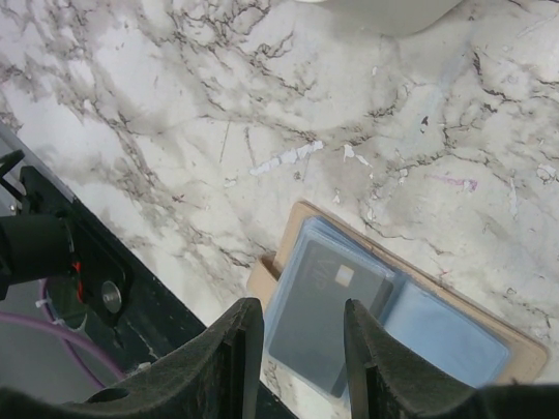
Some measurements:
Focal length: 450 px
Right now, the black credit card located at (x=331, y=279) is 4 in from the gripper tips.
